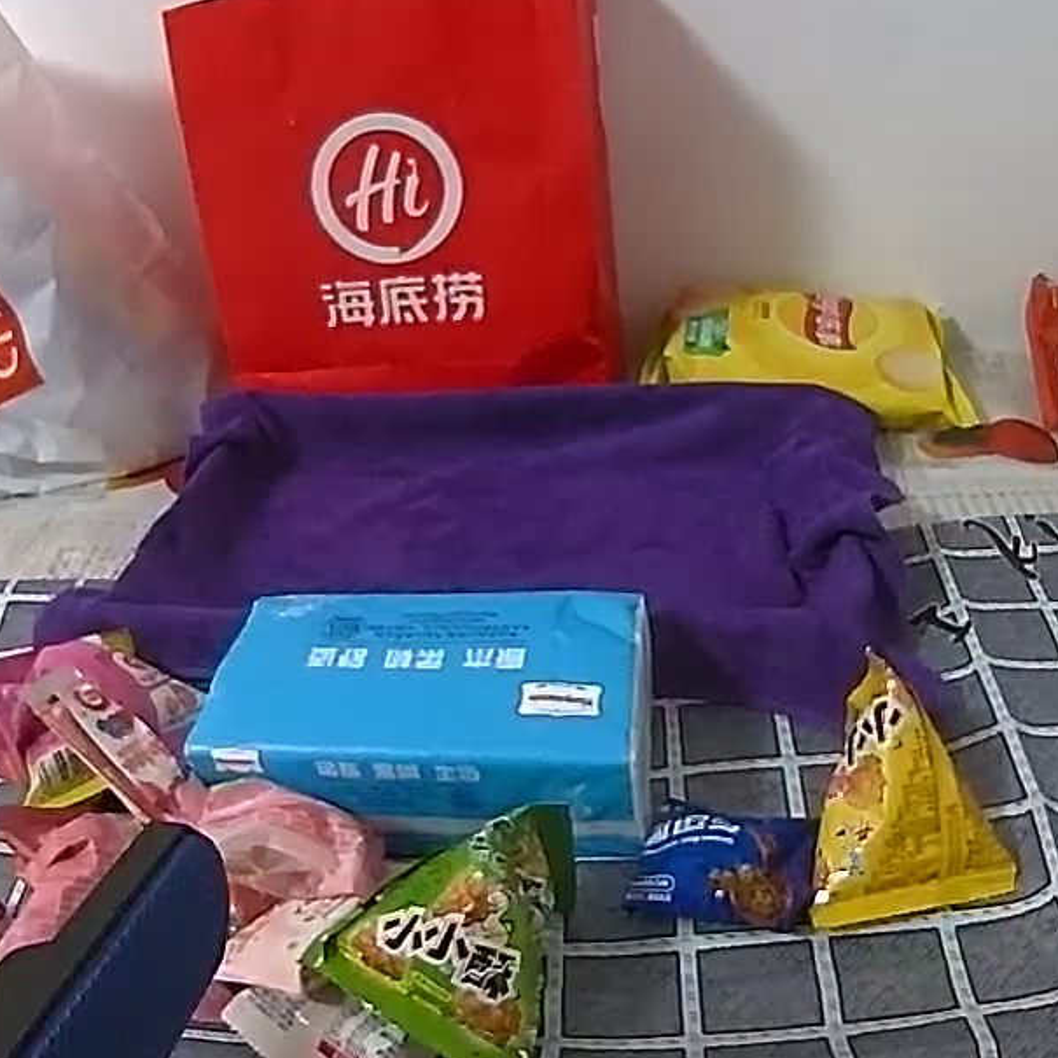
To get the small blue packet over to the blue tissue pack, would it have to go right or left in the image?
left
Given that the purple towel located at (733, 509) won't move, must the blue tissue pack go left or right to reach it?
right
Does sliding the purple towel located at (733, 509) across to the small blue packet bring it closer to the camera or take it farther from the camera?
closer
